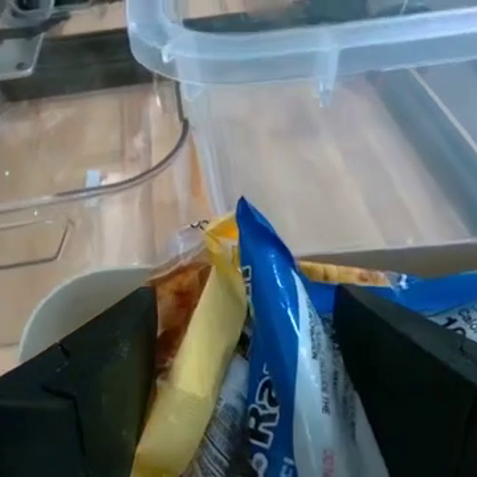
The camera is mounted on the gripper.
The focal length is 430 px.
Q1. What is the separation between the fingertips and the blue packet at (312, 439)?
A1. about 4.0 cm

